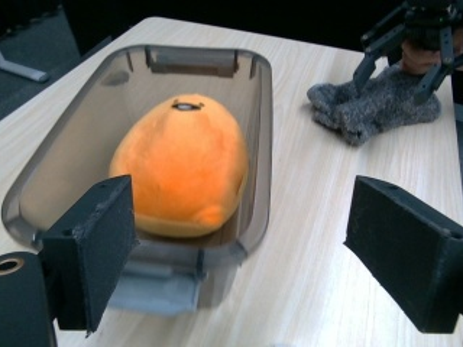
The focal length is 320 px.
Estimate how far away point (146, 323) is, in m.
0.27
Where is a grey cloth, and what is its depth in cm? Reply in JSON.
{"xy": [366, 113], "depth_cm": 39.2}
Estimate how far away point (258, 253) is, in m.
0.31
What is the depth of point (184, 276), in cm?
18.1
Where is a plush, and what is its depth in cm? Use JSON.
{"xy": [181, 152], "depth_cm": 25.3}
